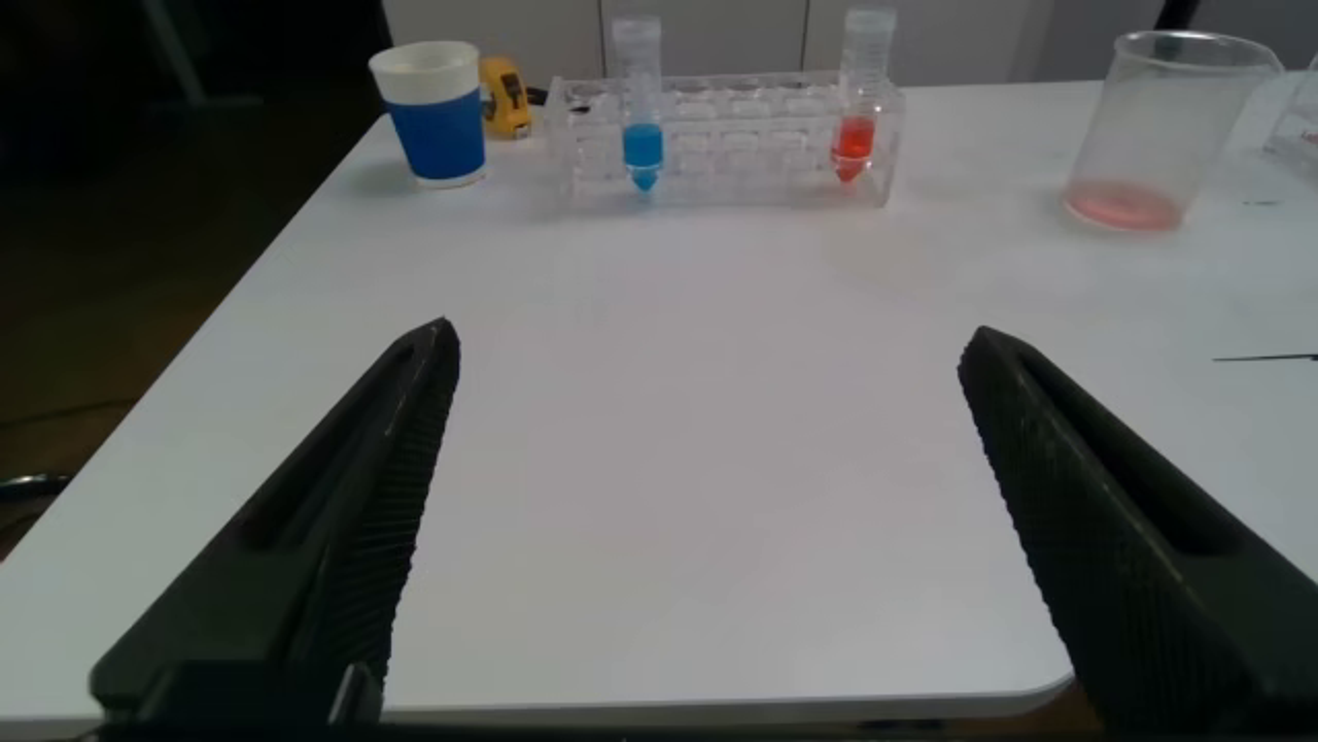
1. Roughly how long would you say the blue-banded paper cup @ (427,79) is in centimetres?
10.5
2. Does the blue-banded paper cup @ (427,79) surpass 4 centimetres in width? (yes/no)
Yes
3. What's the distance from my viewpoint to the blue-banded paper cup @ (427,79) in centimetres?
46.1
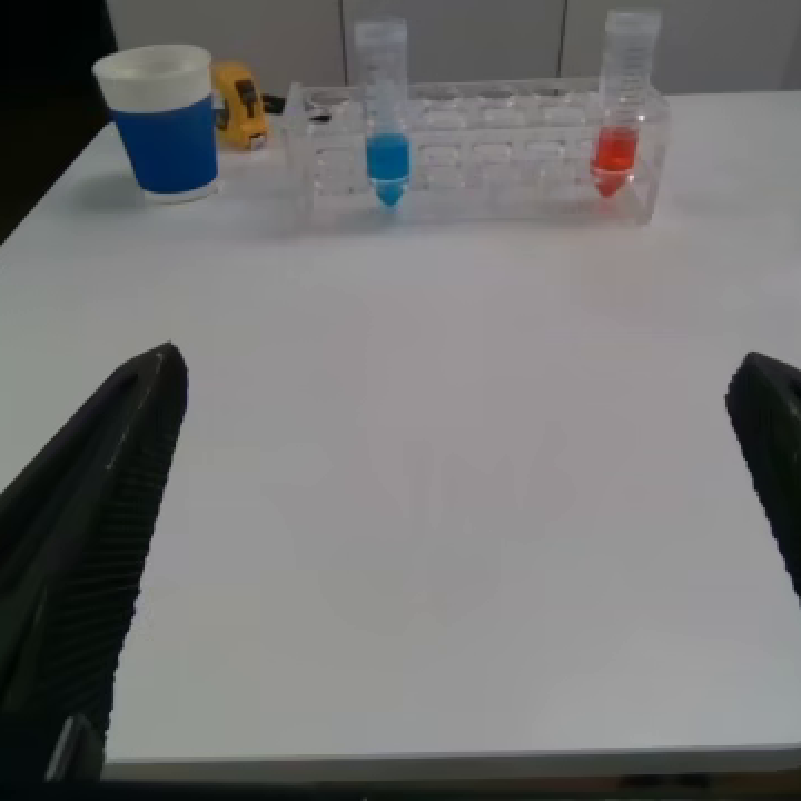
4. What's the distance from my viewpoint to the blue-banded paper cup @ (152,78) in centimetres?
45.9
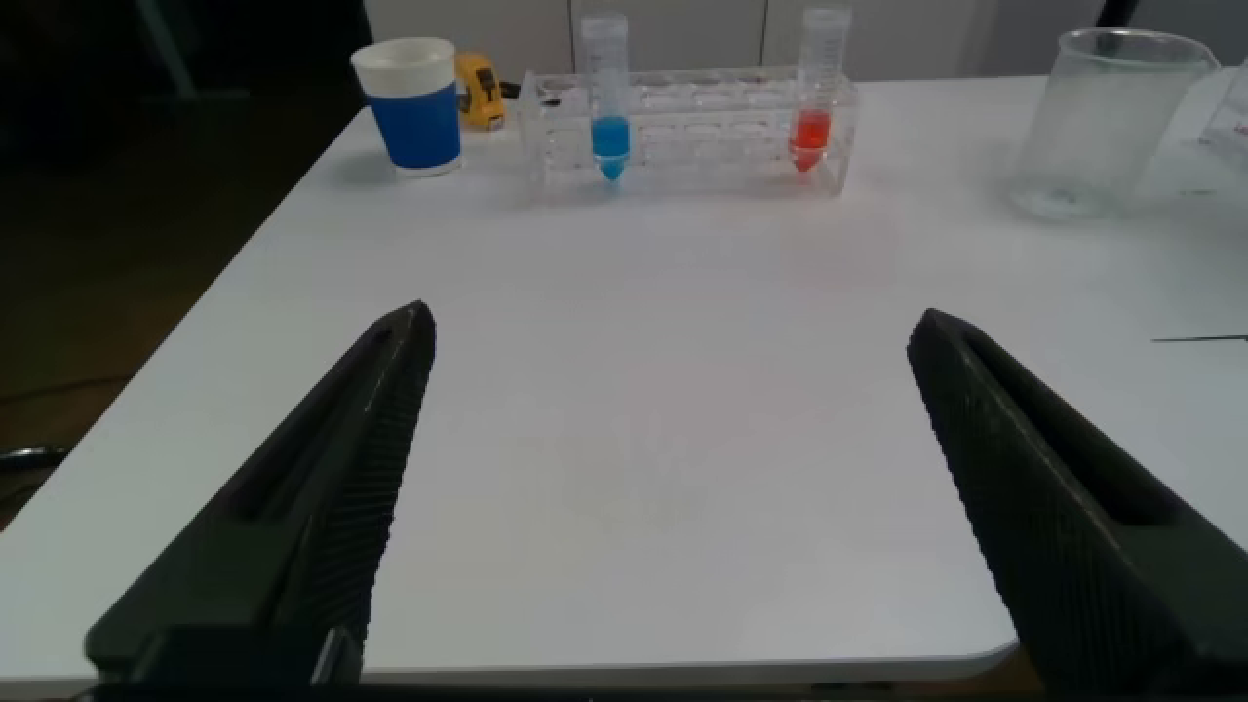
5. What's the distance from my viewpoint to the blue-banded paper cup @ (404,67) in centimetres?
45.5
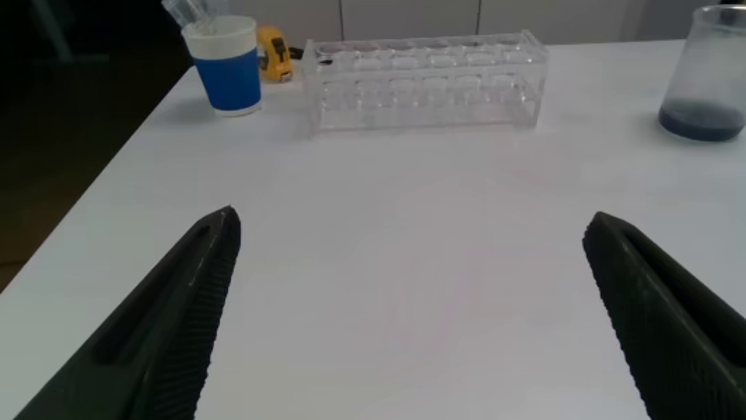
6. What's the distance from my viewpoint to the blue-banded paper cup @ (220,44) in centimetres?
46.1
